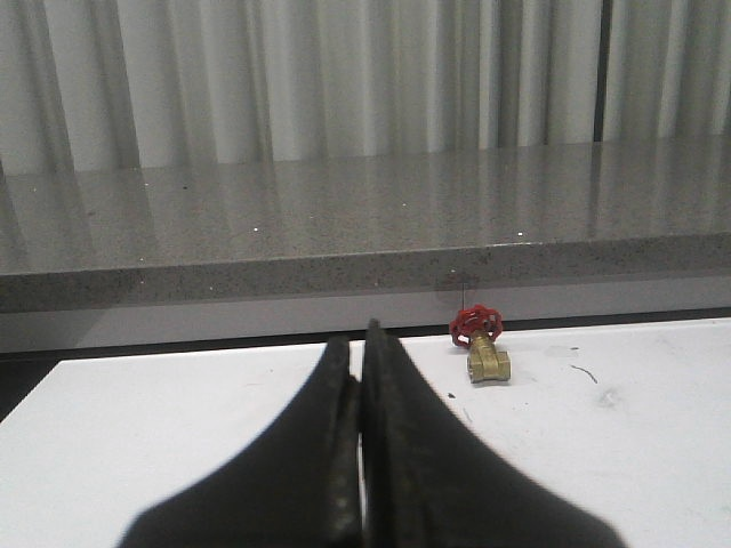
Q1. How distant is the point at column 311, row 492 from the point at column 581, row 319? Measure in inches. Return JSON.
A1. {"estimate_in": 23.0}

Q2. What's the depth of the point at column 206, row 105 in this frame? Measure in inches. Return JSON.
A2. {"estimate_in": 45.6}

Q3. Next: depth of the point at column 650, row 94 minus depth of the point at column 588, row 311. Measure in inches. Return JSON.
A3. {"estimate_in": 23.8}

